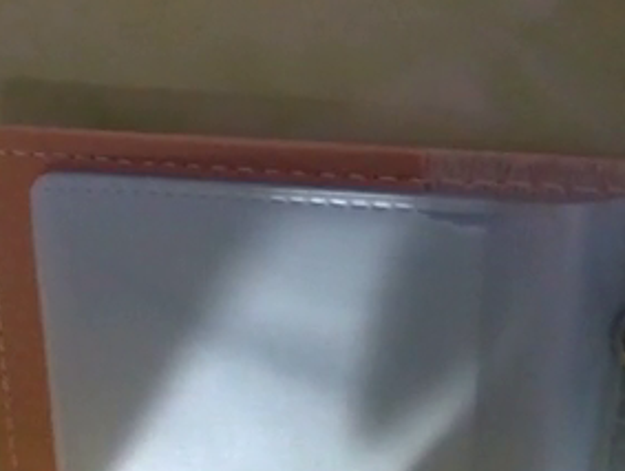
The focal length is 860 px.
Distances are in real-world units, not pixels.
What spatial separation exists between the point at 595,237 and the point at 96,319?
60 millimetres

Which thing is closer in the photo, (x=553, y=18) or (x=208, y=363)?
(x=553, y=18)

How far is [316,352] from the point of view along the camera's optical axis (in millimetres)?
97

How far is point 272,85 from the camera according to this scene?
95mm

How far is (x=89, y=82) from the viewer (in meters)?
0.104

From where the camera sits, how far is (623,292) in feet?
0.278

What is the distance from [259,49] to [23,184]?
0.121ft

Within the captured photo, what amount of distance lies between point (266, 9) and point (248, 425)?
4.8 centimetres

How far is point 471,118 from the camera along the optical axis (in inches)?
3.44

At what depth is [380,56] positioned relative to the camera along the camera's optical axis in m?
0.090

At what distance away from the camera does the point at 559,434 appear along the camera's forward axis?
0.089 meters

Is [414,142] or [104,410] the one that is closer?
[414,142]

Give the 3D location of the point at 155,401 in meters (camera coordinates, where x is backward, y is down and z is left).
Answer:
(-0.107, 0.021, 0.020)

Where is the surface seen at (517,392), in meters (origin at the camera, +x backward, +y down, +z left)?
(-0.090, 0.016, -0.021)

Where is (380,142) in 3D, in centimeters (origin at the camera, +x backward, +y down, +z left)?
(-9.1, -0.9, -0.7)

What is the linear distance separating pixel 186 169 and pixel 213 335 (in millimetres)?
20

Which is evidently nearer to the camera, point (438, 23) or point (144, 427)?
point (438, 23)

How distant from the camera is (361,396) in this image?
0.097 meters

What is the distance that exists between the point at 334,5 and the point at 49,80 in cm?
3.9

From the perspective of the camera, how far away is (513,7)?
84 mm

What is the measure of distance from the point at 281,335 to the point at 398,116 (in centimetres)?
2.7
